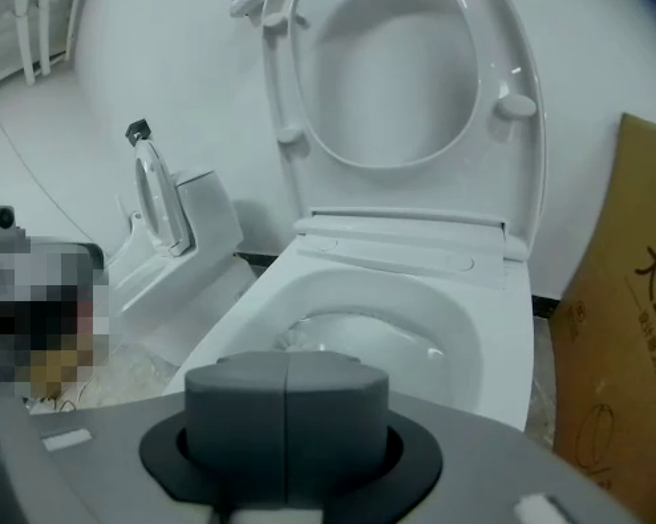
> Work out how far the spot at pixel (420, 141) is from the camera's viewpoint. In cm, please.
26.2 cm
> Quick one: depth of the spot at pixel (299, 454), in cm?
4.8 cm
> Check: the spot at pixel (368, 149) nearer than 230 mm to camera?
no
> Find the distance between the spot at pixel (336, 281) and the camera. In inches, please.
12.3 in
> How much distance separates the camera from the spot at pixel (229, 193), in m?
0.876 m
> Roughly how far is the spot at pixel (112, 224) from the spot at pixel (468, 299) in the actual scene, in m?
1.965 m
